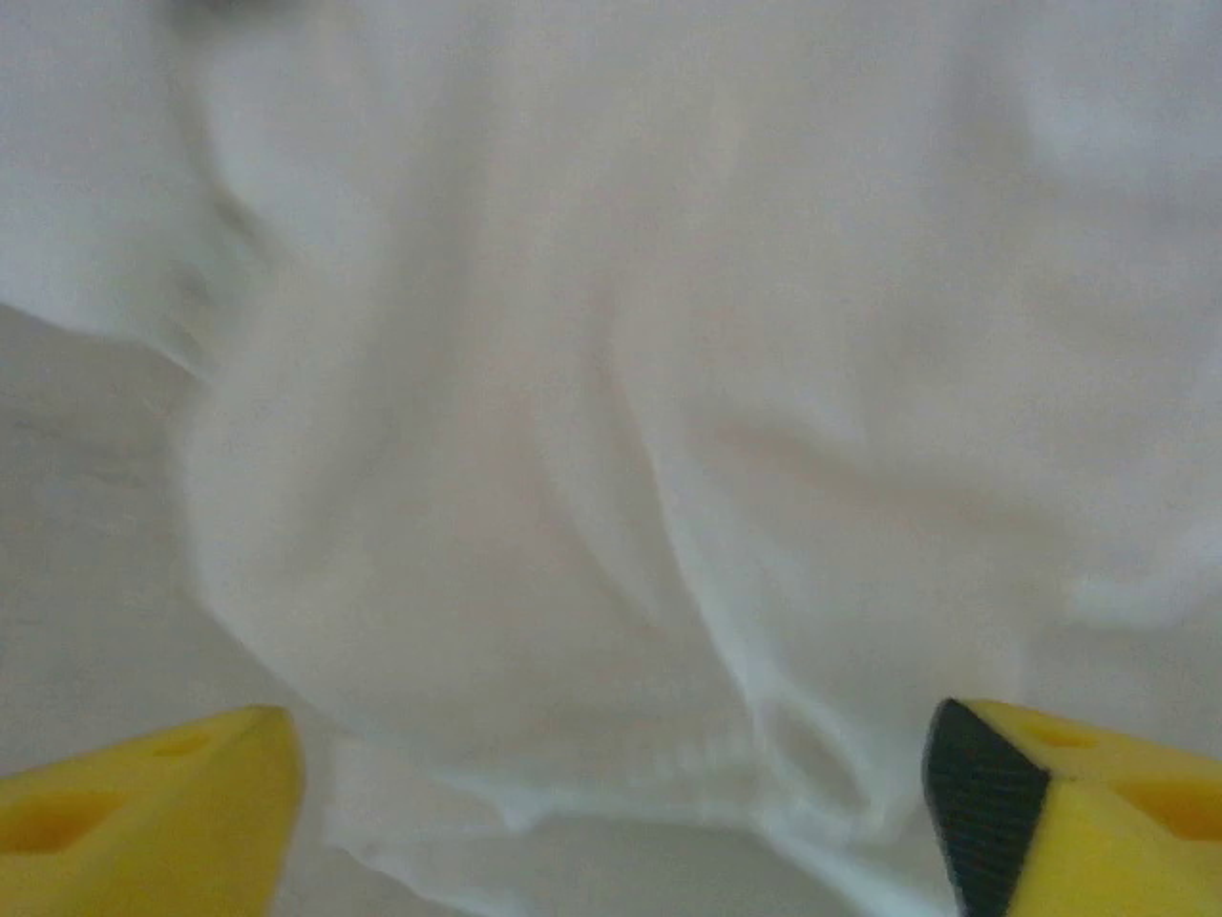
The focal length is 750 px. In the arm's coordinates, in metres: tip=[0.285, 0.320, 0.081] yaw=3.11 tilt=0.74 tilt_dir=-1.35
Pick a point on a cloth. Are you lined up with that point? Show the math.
Cloth: pixel (718, 381)
Spot straight below the gripper: (681, 708)
Offset right in the picture ≈ 0.011 m
Offset up in the picture ≈ 0.067 m
Picture right, in the arm's axes = (cos(yaw), sin(yaw)) = (cos(3.11), sin(3.11)) = (-1.000, 0.032)
Picture up, in the arm's axes = (-sin(yaw), cos(yaw)) = (-0.032, -1.000)
Move = offset right × picture right + offset up × picture up = 0.011 × (-1.000, 0.032) + 0.067 × (-0.032, -1.000) = (-0.013, -0.067) m
New position = tip + move = (0.285, 0.320) + (-0.013, -0.067) = (0.272, 0.253) m
Distance to move = √((-0.013)² + (-0.067)²) = 0.068 m
Lined up (within 0.02 m)? 0.068 ≥ 0.02, so no
